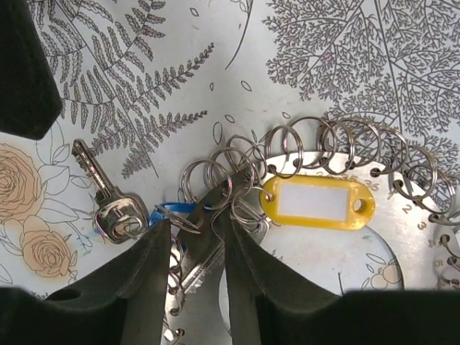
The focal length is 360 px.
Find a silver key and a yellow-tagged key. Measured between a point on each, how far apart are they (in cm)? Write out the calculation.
Silver key: at (122, 214), depth ≈ 17.5 cm
Yellow-tagged key: at (303, 200), depth ≈ 16.0 cm
Difference in the image plane ≈ 8.3 cm
Depth difference = 17.5 − 16.0 = 1.5 cm
Distance = √(difference in the image plane² + depth difference²) = √(8.3² + 1.5²) = 8.4 cm
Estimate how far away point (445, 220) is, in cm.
16.2
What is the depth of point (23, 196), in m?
0.179
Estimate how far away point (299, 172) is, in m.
0.162
